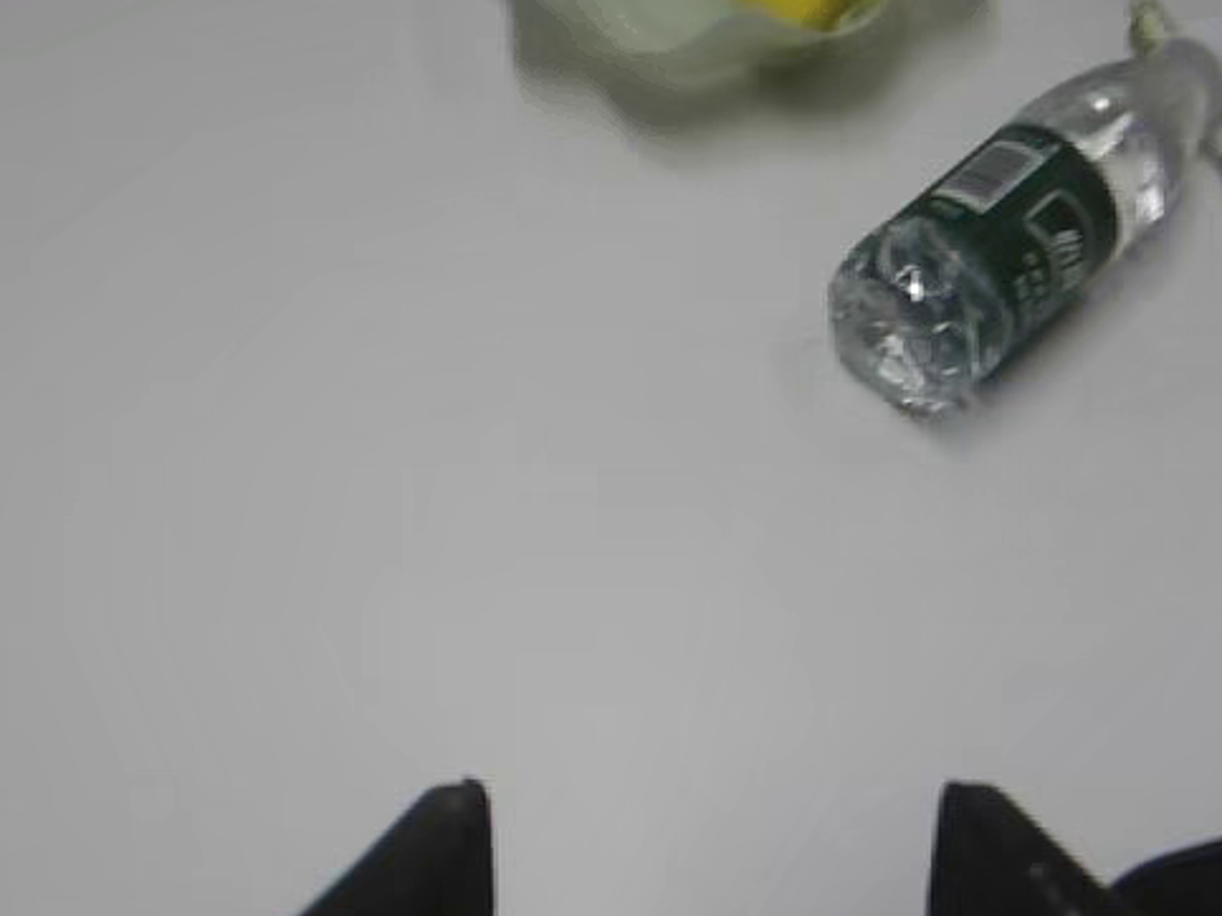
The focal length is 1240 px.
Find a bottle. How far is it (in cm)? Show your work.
Pixel: (962, 279)
Edge pixels: (982, 146), (1099, 269)
Span in the image = √((1099 - 982)² + (269 - 146)²) = 170 px
True span ≈ 5.4 cm
Distance from the camera = focal length × true span / span in the image = 1240 × 5.4 / 170 = 39.4 cm
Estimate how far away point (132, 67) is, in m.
0.536
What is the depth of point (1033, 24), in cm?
50.2
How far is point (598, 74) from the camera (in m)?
0.510
